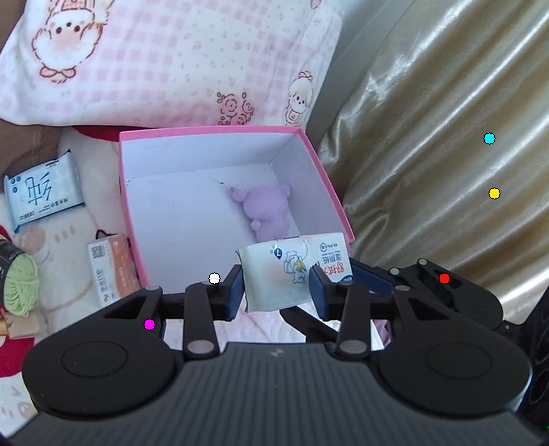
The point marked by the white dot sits 0.358 m from the camera.
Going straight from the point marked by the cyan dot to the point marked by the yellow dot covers 0.136 m.
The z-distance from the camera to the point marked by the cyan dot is 0.450 m.
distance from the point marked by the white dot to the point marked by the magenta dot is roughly 0.295 m
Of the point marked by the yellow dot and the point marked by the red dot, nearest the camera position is the point marked by the red dot.
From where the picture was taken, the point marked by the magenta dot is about 0.070 m away.
